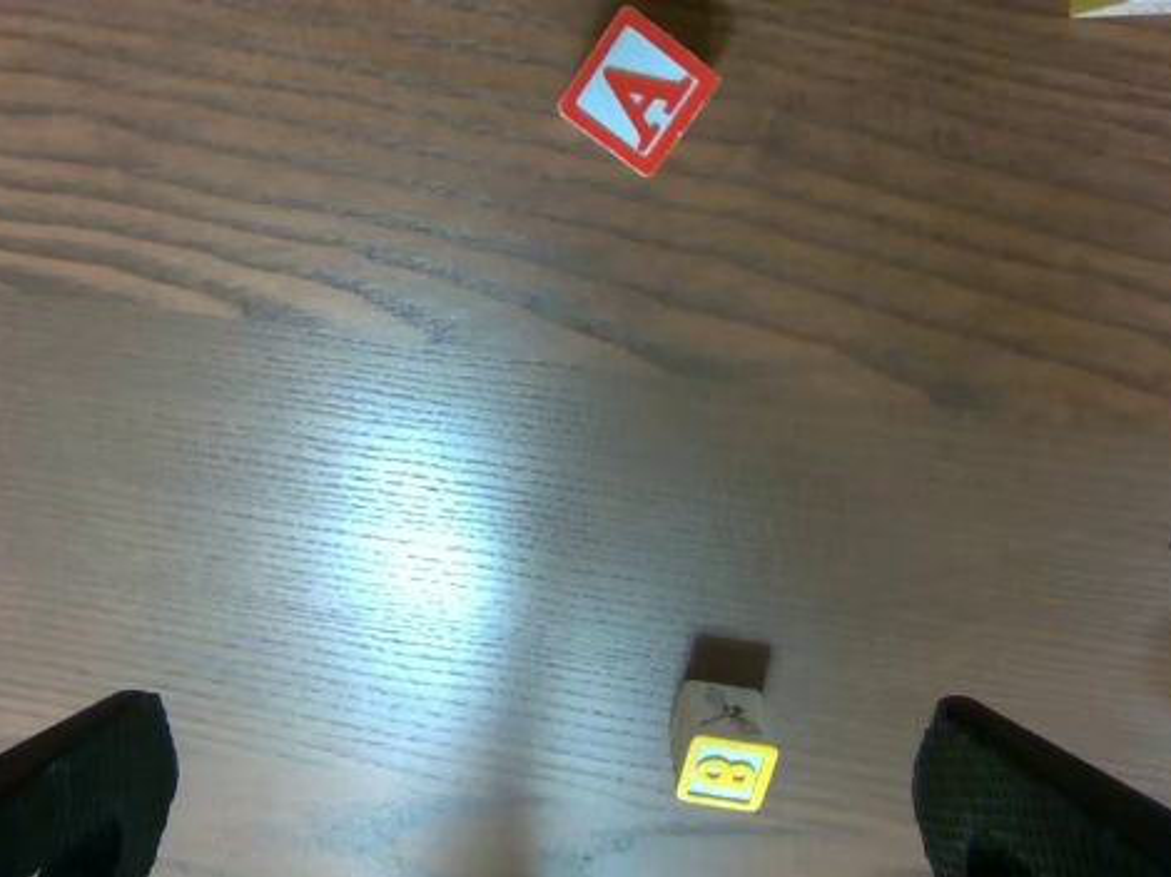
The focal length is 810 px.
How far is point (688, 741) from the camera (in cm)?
27.6
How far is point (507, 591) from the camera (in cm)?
29.0
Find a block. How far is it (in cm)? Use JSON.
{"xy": [721, 746], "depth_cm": 27.0}
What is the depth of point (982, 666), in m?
0.291
